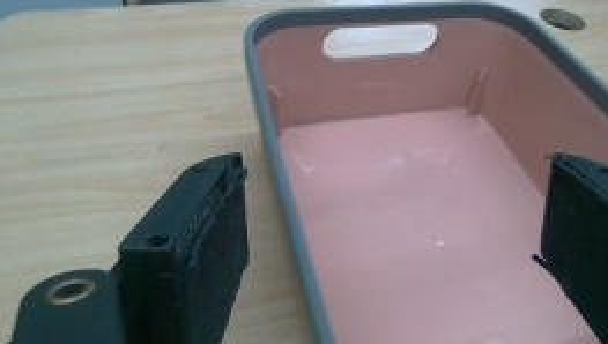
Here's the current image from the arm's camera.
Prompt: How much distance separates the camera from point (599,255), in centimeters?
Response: 8.0 cm

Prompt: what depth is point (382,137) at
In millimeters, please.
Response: 361 mm

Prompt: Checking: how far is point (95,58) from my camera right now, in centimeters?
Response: 42.2 cm

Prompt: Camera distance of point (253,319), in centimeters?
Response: 26.0 cm

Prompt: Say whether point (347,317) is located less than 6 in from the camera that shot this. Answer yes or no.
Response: no

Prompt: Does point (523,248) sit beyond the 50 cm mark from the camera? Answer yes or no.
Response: no

